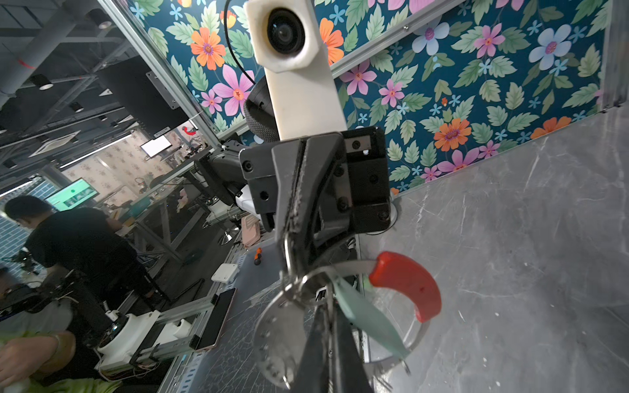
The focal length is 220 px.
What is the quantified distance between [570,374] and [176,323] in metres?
0.959

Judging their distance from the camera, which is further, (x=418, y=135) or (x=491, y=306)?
(x=418, y=135)

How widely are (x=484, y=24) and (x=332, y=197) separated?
2.132 ft

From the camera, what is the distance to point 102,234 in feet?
6.398

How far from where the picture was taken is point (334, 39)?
1.809 ft

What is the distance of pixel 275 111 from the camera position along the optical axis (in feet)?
0.513

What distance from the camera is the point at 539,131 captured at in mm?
649

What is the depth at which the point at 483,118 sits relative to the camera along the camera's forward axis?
0.639 m

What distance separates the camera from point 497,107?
2.037 feet

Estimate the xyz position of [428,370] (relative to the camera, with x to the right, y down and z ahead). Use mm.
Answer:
(155, 267, 346)

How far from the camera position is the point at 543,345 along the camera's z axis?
306mm

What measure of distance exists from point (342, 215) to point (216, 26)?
634mm

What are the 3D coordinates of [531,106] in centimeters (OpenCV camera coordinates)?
(56.1, -21.7, 61.6)

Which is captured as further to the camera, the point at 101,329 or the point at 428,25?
the point at 101,329

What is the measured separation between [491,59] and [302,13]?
661mm

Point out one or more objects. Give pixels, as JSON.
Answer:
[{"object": "silver key", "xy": [282, 336]}]

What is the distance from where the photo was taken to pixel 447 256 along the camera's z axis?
1.533 feet
